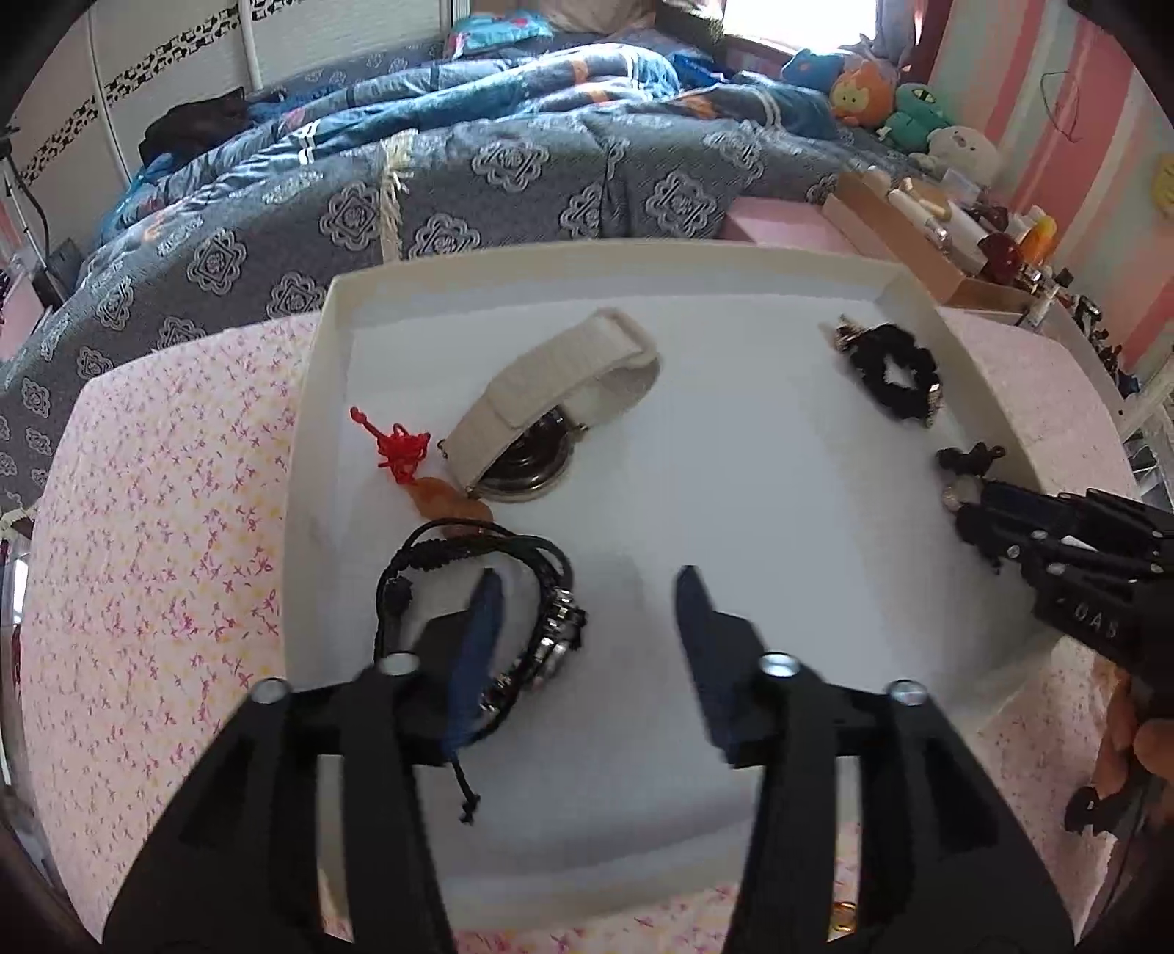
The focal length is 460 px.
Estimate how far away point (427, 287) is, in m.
0.185
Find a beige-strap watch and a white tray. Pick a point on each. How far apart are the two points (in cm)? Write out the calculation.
Beige-strap watch: at (580, 379), depth ≈ 13.9 cm
White tray: at (760, 468), depth ≈ 17.3 cm
Offset across the image ≈ 7.7 cm
Depth offset = 17.3 − 13.9 = 3.4 cm
Distance = √(offset across the image² + depth offset²) = √(7.7² + 3.4²) = 8.4 cm
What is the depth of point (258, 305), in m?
0.398
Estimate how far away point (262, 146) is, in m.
0.719
